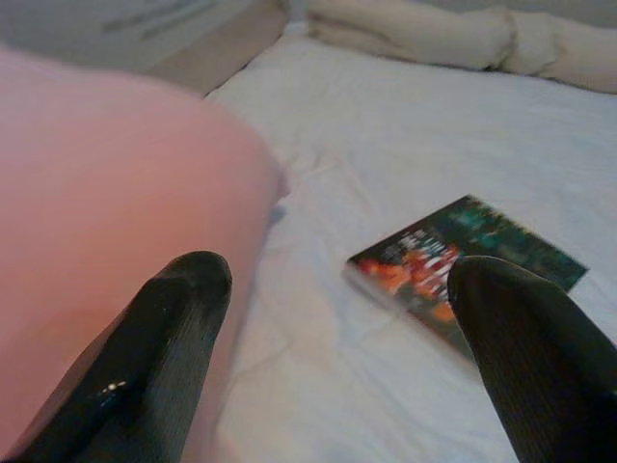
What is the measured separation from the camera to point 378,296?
326 millimetres

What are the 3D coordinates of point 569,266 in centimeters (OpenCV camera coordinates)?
(25.3, 3.4, 38.9)

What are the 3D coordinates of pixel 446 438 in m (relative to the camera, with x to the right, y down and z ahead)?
(0.083, 0.128, 0.245)

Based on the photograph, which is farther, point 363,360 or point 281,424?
point 363,360

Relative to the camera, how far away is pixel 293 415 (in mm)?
243

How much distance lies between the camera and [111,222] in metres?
0.169

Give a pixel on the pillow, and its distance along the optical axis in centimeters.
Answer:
(105, 193), 17.9 centimeters

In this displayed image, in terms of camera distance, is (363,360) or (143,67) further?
(143,67)

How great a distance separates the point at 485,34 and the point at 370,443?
3.191ft

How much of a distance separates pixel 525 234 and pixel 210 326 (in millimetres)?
414

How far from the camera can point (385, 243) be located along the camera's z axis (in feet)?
1.242

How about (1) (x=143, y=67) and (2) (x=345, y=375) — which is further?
(1) (x=143, y=67)

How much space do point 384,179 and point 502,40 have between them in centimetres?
68.8

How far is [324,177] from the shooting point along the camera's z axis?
0.478 m

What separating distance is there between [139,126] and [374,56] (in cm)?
83.2

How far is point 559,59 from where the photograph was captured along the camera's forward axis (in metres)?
0.942

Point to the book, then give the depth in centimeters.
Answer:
[434,255], 37.2 centimeters

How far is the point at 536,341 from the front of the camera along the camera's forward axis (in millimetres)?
68

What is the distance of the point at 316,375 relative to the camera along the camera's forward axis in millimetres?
266
